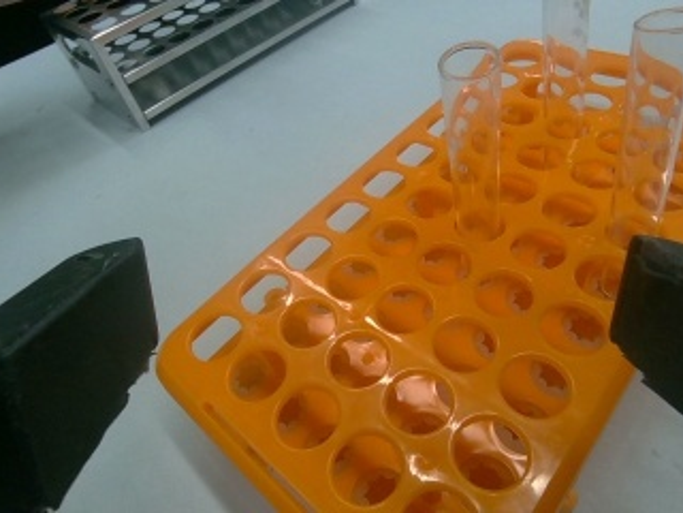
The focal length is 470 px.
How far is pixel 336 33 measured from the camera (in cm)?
41.0

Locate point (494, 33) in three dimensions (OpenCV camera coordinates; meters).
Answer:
(0.119, -0.174, 0.359)

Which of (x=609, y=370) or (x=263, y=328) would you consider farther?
(x=263, y=328)

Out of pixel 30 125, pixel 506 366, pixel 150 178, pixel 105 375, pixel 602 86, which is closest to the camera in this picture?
pixel 105 375

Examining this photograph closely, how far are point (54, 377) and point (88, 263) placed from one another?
0.02 meters

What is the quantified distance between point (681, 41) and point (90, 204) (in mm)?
319

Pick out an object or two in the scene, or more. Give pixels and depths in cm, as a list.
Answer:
- orange rack (453, 353): 14.0 cm

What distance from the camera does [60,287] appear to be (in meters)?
0.07

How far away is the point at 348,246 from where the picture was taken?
171mm

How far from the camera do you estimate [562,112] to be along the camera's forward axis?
0.19 m

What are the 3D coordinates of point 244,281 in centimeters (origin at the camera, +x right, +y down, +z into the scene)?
(-3.5, 0.9, 17.0)

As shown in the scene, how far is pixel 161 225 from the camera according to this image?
0.917 ft

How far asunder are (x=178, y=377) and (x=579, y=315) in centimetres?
12.6

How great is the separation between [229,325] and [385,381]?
8.0 cm

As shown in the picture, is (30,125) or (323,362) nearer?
(323,362)

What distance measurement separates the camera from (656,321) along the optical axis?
0.245ft

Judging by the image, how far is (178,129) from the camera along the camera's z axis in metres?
0.35

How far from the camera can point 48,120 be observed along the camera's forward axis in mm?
402
